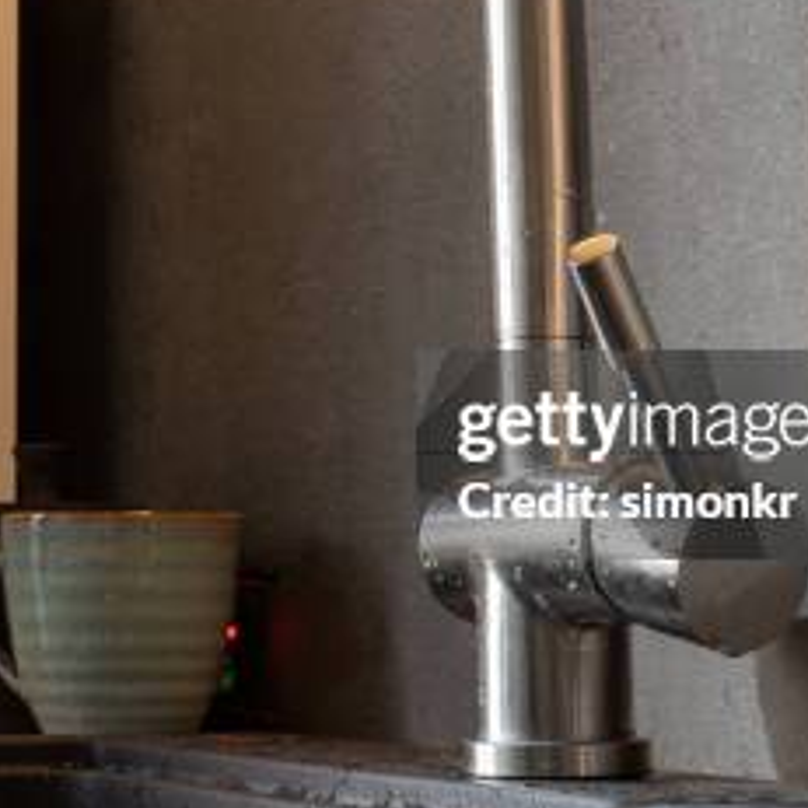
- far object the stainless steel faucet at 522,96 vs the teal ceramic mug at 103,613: teal ceramic mug
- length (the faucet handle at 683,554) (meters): 0.1
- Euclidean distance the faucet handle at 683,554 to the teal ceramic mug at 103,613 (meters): 0.4
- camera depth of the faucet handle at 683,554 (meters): 1.2
